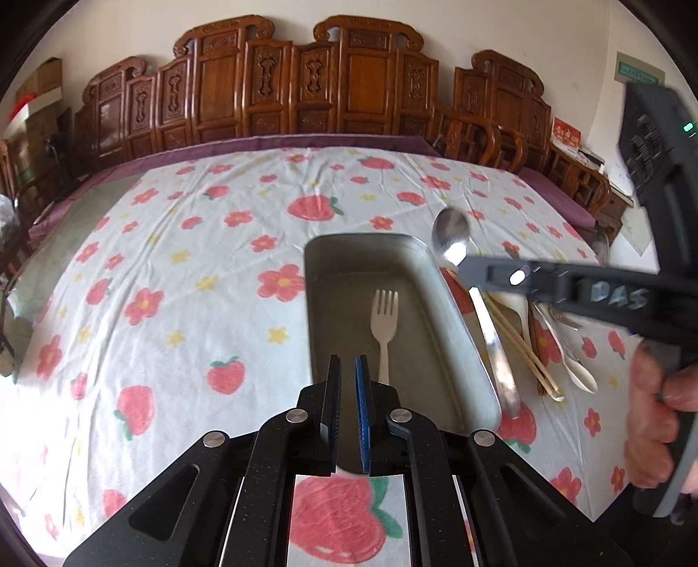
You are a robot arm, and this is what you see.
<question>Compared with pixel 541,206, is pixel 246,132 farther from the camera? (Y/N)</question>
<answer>Y</answer>
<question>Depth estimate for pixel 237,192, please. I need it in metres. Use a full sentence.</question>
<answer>Pixel 237,192 lies at roughly 0.414 m from the camera.</answer>
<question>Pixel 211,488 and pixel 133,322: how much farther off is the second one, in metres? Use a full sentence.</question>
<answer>Behind pixel 211,488, at a greater camera distance, sits pixel 133,322, by 0.178 m.</answer>
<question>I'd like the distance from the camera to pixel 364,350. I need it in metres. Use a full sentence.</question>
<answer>The estimated depth of pixel 364,350 from the camera is 0.234 m.</answer>
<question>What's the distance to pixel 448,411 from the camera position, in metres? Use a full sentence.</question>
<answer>The image puts pixel 448,411 at a depth of 0.200 m.</answer>
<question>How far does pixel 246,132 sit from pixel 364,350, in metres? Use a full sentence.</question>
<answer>The 3D distance between pixel 364,350 and pixel 246,132 comes to 1.234 m.</answer>
